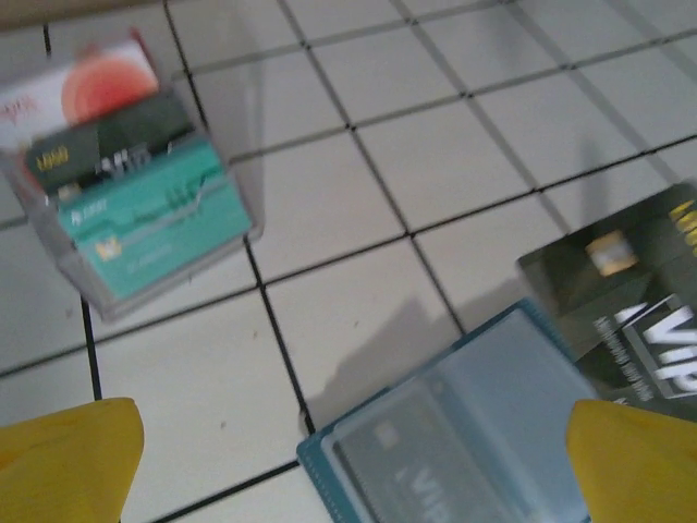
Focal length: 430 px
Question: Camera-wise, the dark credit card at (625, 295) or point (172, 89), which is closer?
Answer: the dark credit card at (625, 295)

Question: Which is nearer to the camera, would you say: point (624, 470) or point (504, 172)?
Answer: point (624, 470)

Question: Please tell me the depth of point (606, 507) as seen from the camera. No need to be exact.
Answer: about 8 centimetres

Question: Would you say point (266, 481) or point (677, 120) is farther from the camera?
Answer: point (677, 120)

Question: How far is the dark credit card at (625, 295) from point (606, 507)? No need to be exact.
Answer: about 7 centimetres

